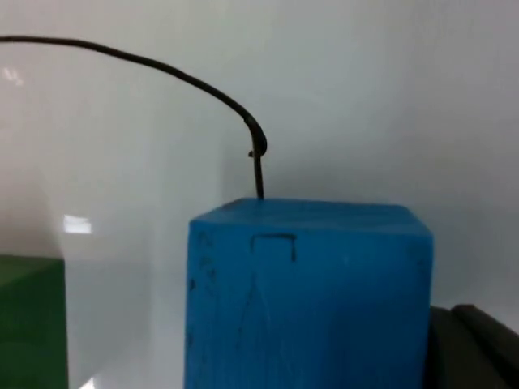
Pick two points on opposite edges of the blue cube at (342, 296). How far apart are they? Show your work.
Physical size: about 5.0 cm
Edge pixels: (187, 293), (429, 298)
Size in the image = sqrt((429 - 187)^2 + (298 - 293)^2) = 242 px
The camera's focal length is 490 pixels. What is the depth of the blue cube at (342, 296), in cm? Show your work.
Distance = focal length * physical size / size in the image = 490 * 5.0 / 242 = 10.1 cm
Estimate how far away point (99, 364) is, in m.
0.168
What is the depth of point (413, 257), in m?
0.098
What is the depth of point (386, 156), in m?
0.143
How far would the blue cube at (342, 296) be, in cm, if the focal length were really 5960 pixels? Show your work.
Distance = focal length * physical size / size in the image = 5960 * 5.0 / 242 = 123.1 cm
